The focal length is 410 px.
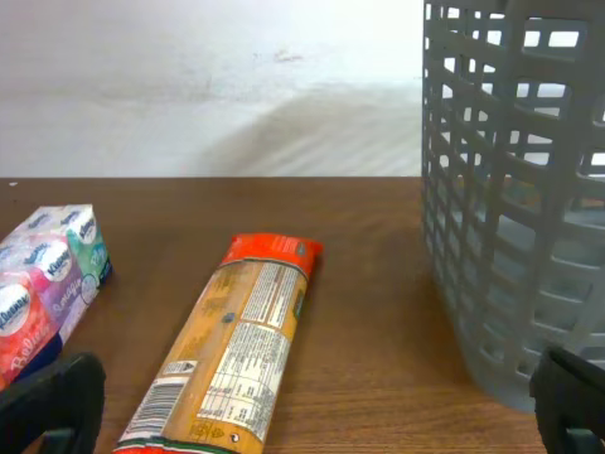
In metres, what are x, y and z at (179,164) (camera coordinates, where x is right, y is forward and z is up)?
(-0.185, 0.638, 0.095)

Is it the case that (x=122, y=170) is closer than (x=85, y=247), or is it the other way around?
(x=85, y=247)

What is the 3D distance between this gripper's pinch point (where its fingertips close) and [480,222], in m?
0.162

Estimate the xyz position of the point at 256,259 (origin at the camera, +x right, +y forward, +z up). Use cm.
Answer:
(-4.1, 38.1, -2.9)

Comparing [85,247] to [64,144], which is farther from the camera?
[64,144]

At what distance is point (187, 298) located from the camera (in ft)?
1.278

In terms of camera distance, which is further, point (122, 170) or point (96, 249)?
point (122, 170)

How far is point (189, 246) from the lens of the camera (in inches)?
18.50

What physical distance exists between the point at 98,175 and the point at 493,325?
0.610 meters

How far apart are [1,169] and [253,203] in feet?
1.345

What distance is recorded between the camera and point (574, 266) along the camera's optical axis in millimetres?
182

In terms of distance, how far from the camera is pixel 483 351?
0.263 meters

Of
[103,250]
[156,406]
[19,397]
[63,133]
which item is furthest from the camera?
[63,133]

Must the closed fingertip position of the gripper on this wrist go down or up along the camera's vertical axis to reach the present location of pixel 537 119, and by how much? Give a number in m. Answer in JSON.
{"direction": "up", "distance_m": 0.080}

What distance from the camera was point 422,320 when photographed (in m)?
0.349

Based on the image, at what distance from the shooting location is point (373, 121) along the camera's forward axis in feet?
1.926

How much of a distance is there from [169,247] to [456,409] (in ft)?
1.103

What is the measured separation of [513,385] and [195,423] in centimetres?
20.0

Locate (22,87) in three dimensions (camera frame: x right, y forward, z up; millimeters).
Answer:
(-385, 594, 192)

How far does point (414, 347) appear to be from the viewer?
12.75 inches

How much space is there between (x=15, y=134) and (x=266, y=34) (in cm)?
39.9

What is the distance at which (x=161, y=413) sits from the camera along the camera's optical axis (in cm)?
24.8

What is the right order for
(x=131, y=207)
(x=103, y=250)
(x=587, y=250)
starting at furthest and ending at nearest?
1. (x=131, y=207)
2. (x=103, y=250)
3. (x=587, y=250)

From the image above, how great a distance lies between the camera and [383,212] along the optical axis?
52.5cm

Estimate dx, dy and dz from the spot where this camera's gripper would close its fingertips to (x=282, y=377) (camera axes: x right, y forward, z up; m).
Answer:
(-0.021, 0.209, -0.077)

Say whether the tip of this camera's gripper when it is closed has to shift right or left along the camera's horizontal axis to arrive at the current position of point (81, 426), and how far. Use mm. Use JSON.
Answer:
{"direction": "left", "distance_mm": 50}

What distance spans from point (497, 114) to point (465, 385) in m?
0.201
